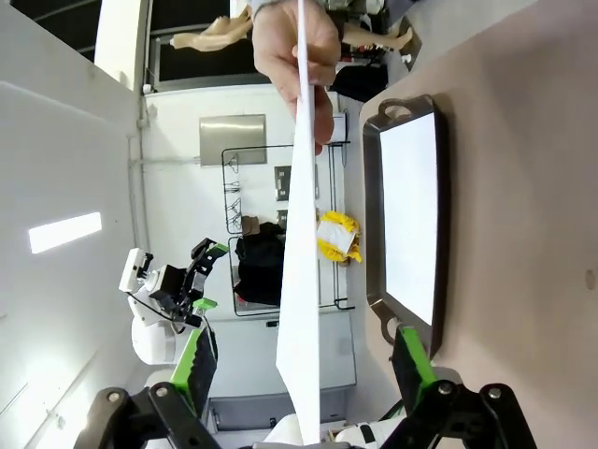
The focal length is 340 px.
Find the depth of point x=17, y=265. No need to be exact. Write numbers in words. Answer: One hundred fifty-nine centimetres
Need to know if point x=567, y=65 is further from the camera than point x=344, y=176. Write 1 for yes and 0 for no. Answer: 0
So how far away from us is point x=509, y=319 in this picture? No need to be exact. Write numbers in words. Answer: Thirty centimetres
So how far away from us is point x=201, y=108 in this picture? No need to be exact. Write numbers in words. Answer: Four hundred six centimetres
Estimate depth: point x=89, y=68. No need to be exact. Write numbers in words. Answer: Two hundred forty-three centimetres
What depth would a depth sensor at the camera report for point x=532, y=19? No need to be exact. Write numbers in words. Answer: Twenty-one centimetres
